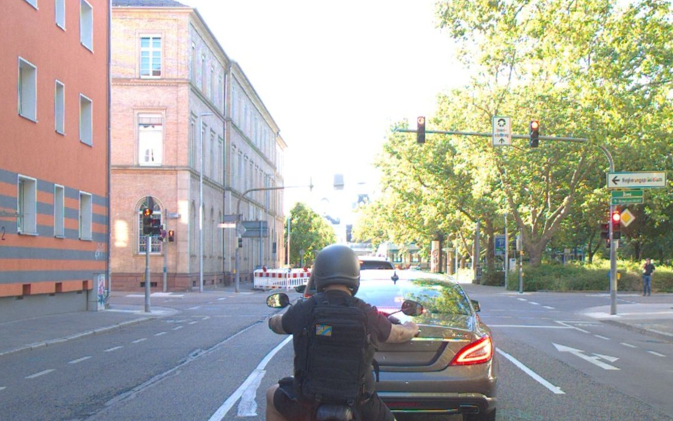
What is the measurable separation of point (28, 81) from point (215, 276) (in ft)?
107

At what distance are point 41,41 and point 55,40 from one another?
1.10 metres

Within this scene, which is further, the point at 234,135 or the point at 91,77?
the point at 234,135

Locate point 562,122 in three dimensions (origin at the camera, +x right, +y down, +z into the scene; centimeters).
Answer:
(1200, -447, 5056)

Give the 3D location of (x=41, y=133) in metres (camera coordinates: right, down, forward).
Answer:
(-7.64, -1.89, 25.32)

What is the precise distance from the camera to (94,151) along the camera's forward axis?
98.8 ft

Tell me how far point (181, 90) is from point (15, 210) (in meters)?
26.2

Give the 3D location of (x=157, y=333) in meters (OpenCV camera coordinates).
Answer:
(-4.02, 2.64, 21.62)

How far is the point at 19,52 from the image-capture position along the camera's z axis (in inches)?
937

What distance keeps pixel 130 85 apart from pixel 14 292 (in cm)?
2711

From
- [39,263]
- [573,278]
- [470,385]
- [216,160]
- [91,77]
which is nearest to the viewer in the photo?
[470,385]

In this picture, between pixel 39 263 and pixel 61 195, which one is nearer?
pixel 39 263

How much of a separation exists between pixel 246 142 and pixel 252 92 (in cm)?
376

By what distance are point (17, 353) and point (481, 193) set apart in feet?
147

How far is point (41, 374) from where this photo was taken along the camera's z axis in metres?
13.7

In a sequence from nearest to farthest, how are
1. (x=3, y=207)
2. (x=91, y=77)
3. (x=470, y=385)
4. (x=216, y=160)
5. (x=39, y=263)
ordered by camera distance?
(x=470, y=385) < (x=3, y=207) < (x=39, y=263) < (x=91, y=77) < (x=216, y=160)

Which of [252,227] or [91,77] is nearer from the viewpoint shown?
[91,77]

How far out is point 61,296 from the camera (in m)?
27.3

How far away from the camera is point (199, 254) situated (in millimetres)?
51709

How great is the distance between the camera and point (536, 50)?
933 inches

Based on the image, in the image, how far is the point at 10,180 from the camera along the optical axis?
23145mm

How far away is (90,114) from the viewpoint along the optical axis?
30021 millimetres

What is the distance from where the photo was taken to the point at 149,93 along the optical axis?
49033 mm
